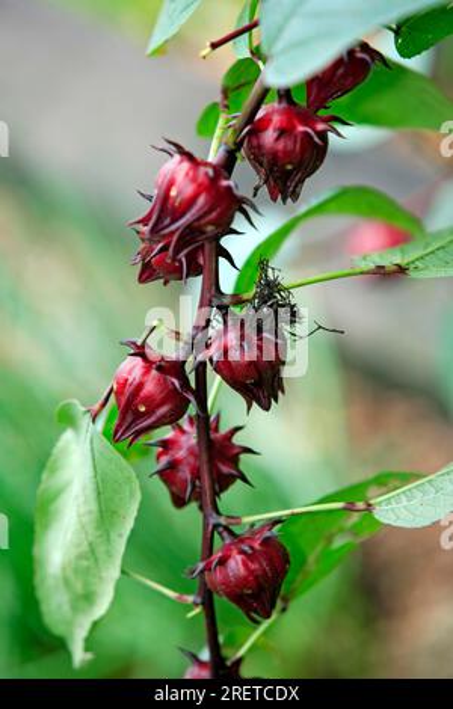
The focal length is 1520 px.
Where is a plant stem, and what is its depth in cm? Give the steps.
Location: (207, 521)
Opposite edges: (201, 364), (213, 678)
Apparent size = sqrt((213 - 201)**2 + (678 - 364)**2) = 314 px
Physical size ~ 10.4 cm
Distance from the camera = focal length * physical size / apparent size = 1520 * 10.4 / 314 = 50.3 cm
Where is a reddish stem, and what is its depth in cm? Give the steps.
Location: (203, 391)
Opposite edges: (212, 676), (257, 83)
Apparent size = sqrt((257 - 212)**2 + (676 - 83)**2) = 595 px
Physical size ~ 18.6 cm
Distance from the camera = focal length * physical size / apparent size = 1520 * 18.6 / 595 = 47.5 cm
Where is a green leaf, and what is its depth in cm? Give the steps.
Location: (80, 528)
Opposite edges: (74, 664), (86, 414)
Apparent size = sqrt((86 - 74)**2 + (664 - 414)**2) = 250 px
Physical size ~ 8.6 cm
Distance from the camera = focal length * physical size / apparent size = 1520 * 8.6 / 250 = 52.3 cm
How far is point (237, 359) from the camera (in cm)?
46.8
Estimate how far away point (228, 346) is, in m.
0.470
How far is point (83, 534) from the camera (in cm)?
51.7
